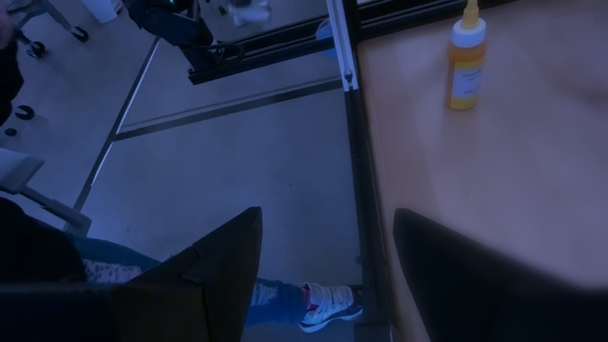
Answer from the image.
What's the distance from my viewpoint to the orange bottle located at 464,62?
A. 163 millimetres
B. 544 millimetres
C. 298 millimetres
C.
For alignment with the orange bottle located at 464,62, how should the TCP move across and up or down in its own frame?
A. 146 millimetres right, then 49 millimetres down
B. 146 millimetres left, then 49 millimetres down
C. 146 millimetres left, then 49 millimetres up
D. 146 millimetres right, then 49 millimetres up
D.
